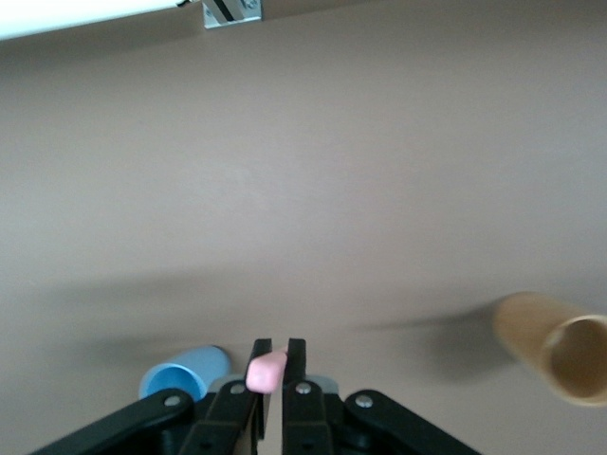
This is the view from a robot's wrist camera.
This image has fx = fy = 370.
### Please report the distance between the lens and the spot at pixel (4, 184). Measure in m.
approx. 0.556 m

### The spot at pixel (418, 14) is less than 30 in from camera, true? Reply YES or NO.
YES

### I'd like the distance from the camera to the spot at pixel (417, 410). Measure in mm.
approx. 475 mm

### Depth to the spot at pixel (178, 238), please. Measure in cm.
approx. 51.9 cm

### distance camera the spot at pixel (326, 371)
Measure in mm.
approx. 493 mm

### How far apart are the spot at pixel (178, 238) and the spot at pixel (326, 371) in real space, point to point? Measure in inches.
approx. 10.8 in

